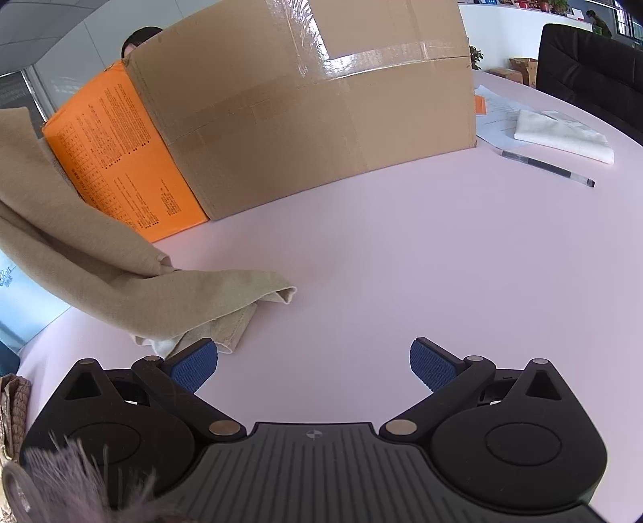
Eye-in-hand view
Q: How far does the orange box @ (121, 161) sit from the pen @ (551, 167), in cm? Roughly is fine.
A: I'd say 59 centimetres.
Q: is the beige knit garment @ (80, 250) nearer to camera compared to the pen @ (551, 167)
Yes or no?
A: yes
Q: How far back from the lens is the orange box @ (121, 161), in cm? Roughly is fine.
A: 36 centimetres from the camera.
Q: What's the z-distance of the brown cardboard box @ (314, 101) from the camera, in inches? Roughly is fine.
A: That's 12 inches.
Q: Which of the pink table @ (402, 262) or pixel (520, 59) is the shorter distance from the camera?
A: Should be the pink table @ (402, 262).
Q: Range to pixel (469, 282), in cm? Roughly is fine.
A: About 21 centimetres from the camera.
